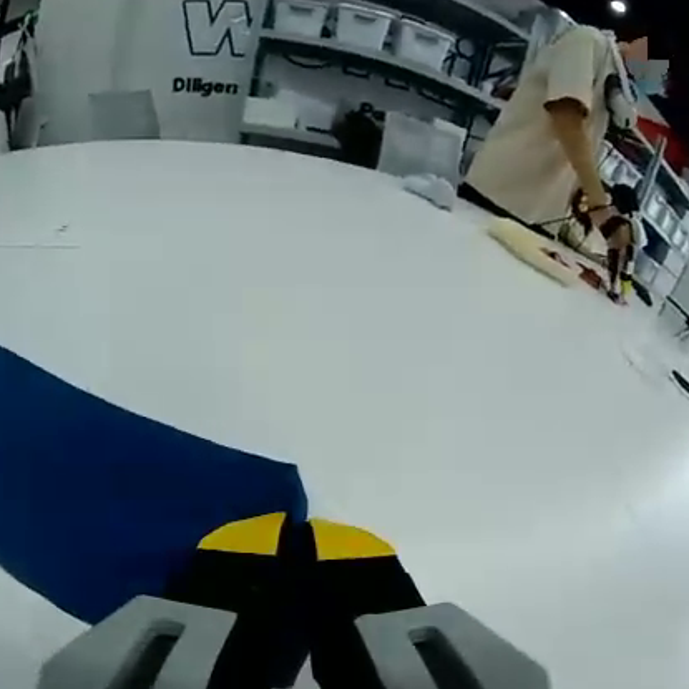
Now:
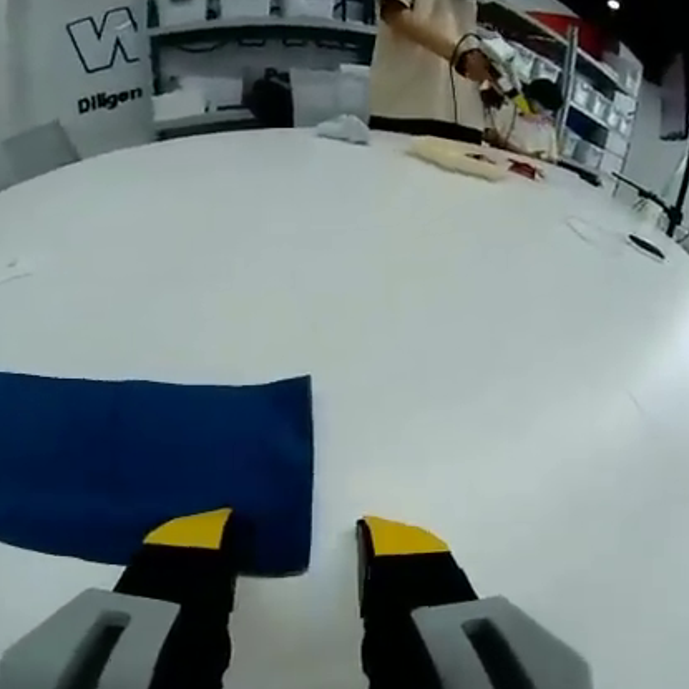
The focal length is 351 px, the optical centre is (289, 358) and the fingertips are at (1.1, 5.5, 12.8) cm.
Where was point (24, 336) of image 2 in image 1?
[46, 316]
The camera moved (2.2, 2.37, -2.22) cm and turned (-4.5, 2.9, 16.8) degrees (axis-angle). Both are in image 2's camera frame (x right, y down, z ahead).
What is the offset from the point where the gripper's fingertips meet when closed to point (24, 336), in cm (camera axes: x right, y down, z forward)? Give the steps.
In image 1: (46, 316)
Lens distortion: too large to triangulate
Depth ~ 20.1 cm
Right of the camera ~ -19.2 cm
Down from the camera ~ -1.6 cm
From the fingertips = (right, down, depth) - fingertips = (-19.2, -1.6, 20.1) - (1.1, 5.5, 12.8) = (-20.3, -7.1, 7.3) cm
Between the fingers? no
